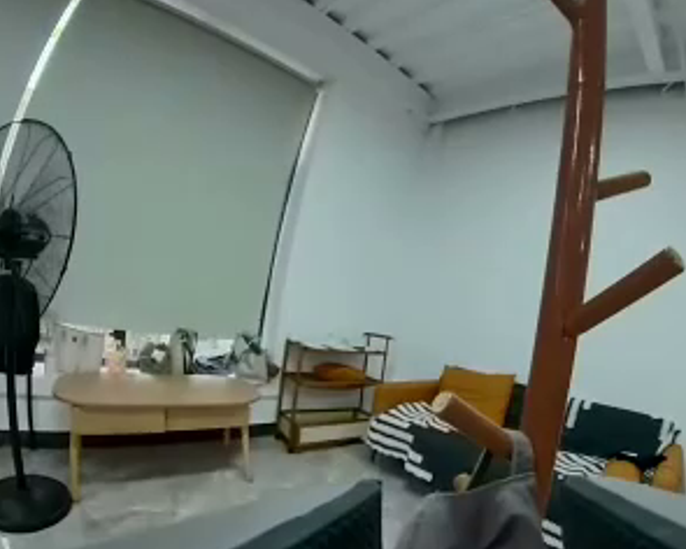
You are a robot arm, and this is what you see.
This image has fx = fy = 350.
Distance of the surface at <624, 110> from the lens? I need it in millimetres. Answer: Estimated at 1660 mm.
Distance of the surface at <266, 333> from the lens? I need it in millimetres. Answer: Estimated at 2497 mm.
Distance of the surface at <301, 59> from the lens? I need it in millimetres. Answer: Estimated at 2344 mm.
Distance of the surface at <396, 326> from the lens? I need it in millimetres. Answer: Estimated at 2902 mm.
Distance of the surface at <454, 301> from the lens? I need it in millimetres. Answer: Estimated at 2463 mm.
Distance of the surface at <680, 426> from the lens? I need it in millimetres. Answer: Estimated at 1103 mm.
